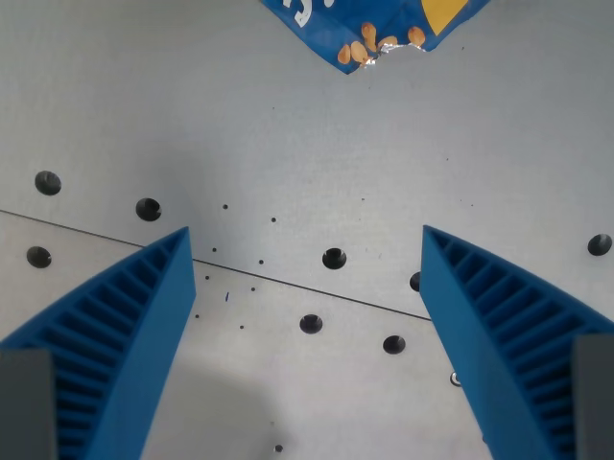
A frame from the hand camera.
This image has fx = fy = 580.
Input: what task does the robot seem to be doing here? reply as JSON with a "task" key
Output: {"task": "probably picking up the snack bag from the table"}
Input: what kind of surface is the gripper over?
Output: It's a smooth grey tabletop with round holes in it and a thin seam running across.
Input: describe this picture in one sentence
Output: Two blue ribbed gripper fingers are open above a grey table with holes, and part of a blue snack bag shows at the top edge.
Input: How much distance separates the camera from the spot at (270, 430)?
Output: It's about 0.508 m away.
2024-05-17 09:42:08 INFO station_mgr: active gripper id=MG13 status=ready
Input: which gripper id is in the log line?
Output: The gripper id is MG13.
